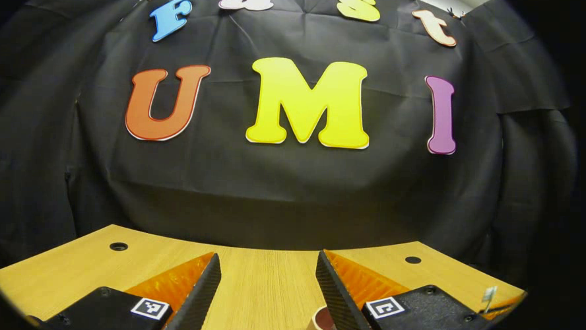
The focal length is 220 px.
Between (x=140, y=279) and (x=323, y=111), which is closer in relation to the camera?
(x=140, y=279)

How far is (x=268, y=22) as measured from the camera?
54.6cm

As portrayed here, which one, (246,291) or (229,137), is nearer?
(246,291)

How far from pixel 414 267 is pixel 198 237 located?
0.555 metres

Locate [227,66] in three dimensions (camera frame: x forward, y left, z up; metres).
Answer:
(0.526, 0.181, 0.325)

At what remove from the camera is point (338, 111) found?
0.533 metres

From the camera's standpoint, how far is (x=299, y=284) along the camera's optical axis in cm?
34.7

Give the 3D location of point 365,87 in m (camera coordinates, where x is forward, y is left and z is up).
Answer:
(0.547, -0.212, 0.252)

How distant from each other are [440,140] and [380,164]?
26.0cm

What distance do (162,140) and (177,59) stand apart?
0.307 metres

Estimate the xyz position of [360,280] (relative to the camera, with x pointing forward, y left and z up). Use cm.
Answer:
(9.8, -4.0, -7.3)

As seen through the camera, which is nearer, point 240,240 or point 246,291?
point 246,291

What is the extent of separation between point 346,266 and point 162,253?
0.437m

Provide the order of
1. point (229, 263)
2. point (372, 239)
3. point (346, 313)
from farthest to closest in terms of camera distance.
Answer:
point (372, 239)
point (229, 263)
point (346, 313)

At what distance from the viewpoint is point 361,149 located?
0.534 metres

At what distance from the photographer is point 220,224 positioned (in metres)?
0.483

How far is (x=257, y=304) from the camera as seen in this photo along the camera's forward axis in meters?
0.268

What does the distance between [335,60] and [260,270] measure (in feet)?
2.142

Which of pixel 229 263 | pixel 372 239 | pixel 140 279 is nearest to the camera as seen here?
pixel 140 279

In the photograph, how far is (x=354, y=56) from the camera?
1.823ft

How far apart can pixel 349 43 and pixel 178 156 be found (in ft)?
2.104

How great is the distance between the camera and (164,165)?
1.553ft

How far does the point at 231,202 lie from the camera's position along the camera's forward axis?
48.8 cm
